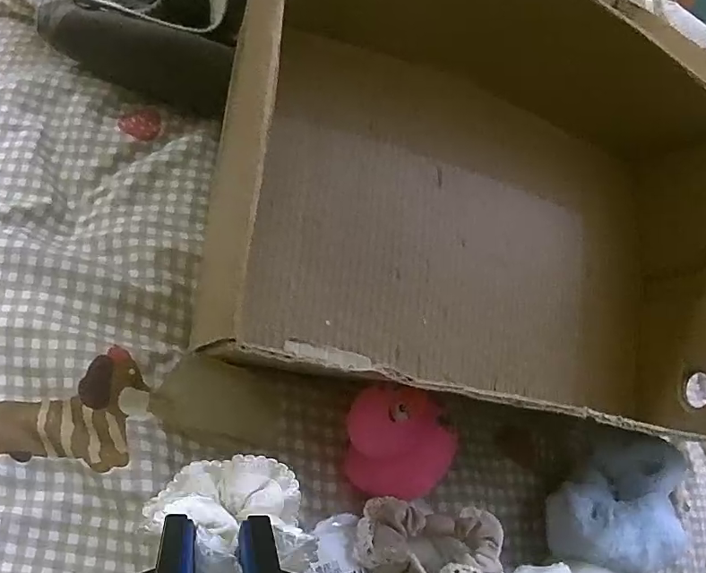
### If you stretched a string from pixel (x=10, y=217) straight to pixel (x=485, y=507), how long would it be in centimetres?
25.0cm

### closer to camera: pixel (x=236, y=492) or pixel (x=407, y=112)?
pixel (x=236, y=492)

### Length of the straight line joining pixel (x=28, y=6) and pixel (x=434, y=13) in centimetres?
22.9cm

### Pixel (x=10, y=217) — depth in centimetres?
20.9cm

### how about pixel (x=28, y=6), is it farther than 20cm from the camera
yes

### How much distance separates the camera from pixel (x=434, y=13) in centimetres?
24.9cm

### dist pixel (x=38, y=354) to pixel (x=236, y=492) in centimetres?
10.2cm

